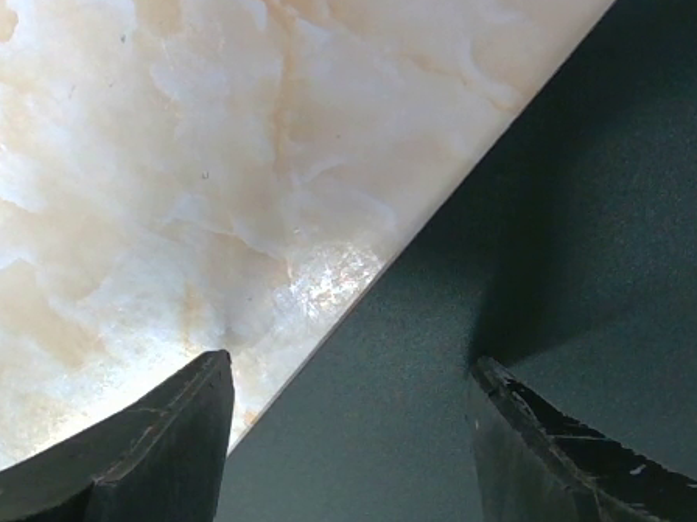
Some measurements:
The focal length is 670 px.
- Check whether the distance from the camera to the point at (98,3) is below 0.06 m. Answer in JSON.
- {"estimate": false}
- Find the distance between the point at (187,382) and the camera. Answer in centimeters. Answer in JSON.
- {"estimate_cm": 12.1}
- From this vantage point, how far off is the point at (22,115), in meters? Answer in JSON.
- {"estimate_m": 0.128}
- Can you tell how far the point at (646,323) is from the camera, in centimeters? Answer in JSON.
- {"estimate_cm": 14.2}
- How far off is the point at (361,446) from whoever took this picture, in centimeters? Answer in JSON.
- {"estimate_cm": 16.9}
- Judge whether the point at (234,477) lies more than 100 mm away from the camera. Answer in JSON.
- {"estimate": true}
